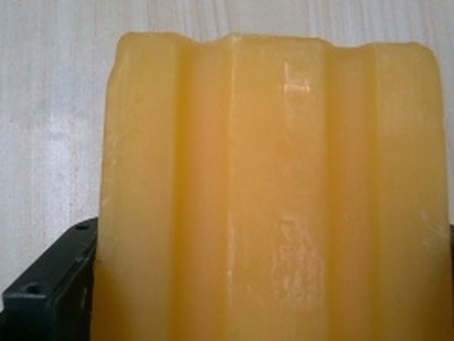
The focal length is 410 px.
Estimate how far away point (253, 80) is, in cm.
7.8
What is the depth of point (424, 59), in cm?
8.3
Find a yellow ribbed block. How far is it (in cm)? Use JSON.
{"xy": [272, 330], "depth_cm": 7.3}
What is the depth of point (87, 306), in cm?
7.6
